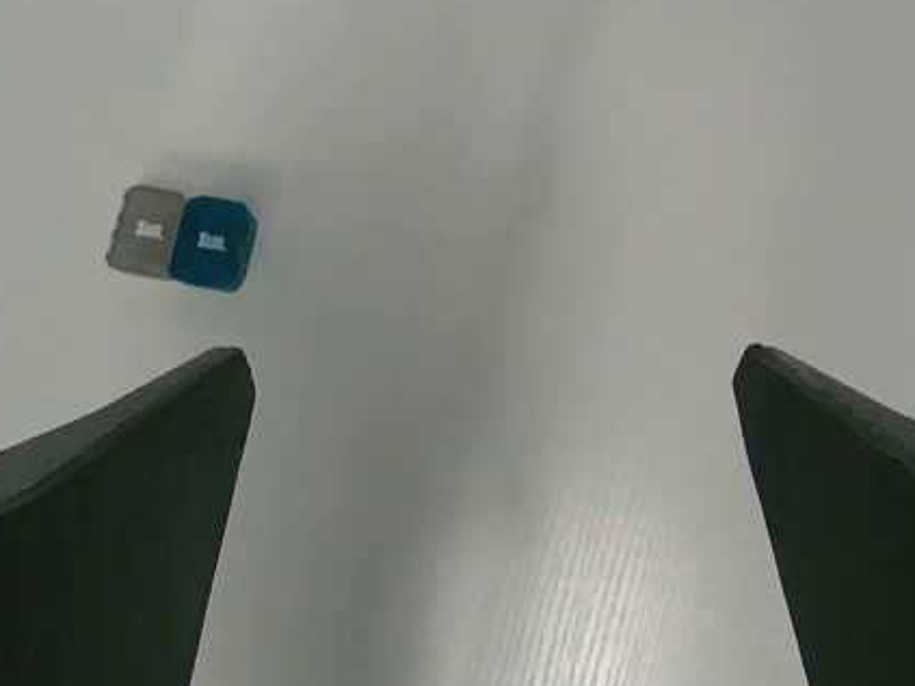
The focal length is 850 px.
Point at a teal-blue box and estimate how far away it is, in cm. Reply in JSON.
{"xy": [217, 236], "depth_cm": 36.9}
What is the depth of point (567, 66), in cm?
41.4
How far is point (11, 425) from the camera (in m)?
0.369
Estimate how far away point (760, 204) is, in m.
0.398
